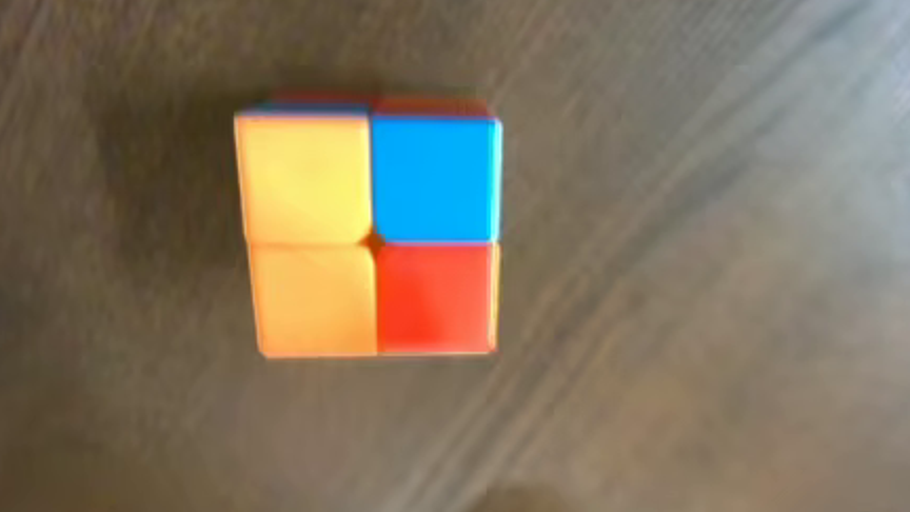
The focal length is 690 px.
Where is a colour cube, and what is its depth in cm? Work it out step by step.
Pixel: (367, 171)
Opposite edges: (245, 226), (498, 226)
Span in the image = 498 - 245 = 253 px
Physical span ≈ 4.9 cm
Depth = focal length * physical span / span in the image = 690 * 4.9 / 253 = 13.4 cm
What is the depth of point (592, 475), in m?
0.23
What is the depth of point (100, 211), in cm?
17.8
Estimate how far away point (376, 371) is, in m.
0.20
